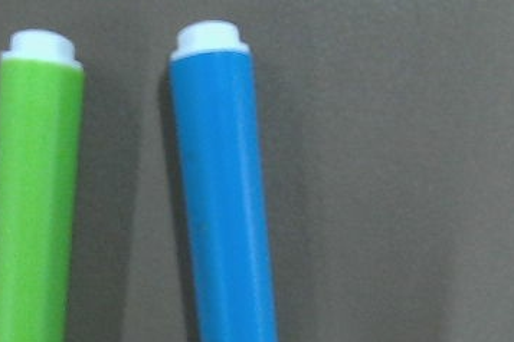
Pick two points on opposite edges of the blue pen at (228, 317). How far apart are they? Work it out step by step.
Physical span ≈ 1.5 cm
Edges: (199, 320), (273, 313)
Span in pixels = √((273 - 199)² + (320 - 313)²) = 74 px
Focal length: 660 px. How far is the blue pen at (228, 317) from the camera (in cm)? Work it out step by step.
Distance from the camera = focal length · physical span / span in pixels = 660 · 1.5 / 74 = 13.4 cm
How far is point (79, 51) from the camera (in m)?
0.134
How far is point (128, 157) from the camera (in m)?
0.137
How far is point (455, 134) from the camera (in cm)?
13.8
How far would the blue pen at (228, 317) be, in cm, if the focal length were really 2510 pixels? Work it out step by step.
Distance from the camera = focal length · physical span / span in pixels = 2510 · 1.5 / 74 = 50.9 cm
